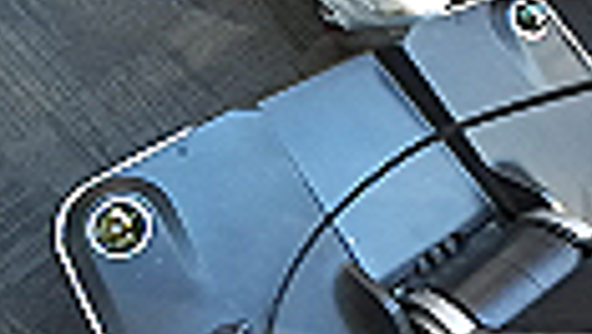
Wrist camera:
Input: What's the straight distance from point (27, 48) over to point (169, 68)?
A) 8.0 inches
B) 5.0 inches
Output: A)
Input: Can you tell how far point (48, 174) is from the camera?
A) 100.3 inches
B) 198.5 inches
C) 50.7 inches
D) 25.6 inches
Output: D)
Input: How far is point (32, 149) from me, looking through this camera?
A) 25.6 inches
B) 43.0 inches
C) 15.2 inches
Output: A)
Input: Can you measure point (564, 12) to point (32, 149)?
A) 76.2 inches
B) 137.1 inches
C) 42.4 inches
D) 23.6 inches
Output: C)
